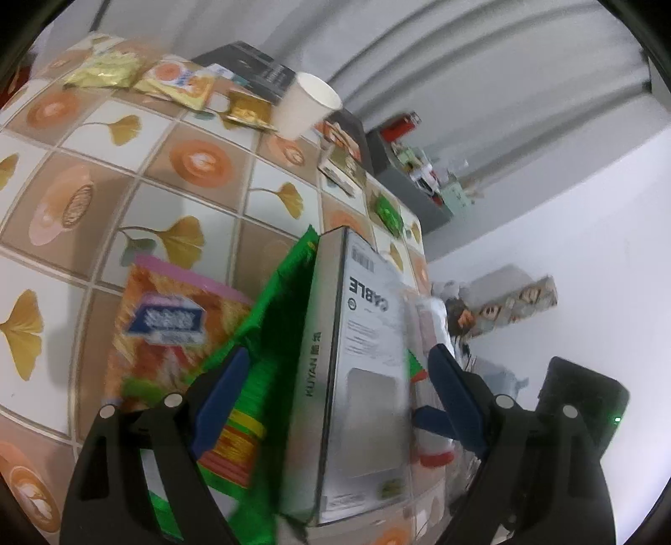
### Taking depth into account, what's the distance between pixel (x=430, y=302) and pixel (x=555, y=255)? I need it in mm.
About 1765 millimeters.

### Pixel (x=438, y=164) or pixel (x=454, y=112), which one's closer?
Pixel (x=454, y=112).

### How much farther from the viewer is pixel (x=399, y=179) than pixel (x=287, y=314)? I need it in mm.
About 777 millimeters.

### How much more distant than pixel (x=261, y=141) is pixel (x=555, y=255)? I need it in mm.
About 1034 millimeters.

